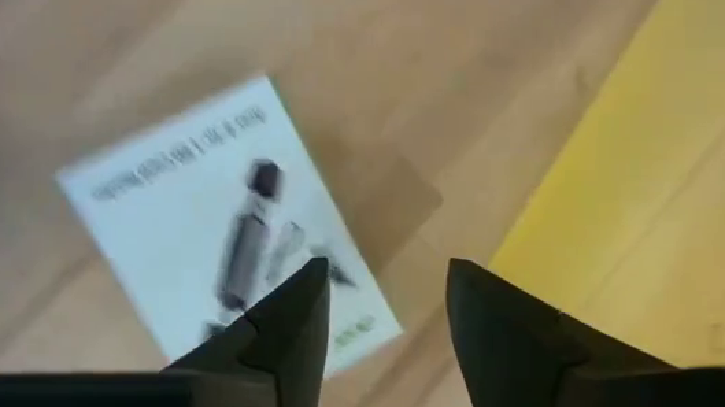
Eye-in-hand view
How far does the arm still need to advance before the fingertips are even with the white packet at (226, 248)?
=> 5.7 cm
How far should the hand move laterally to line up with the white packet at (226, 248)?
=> left by 5.9 cm
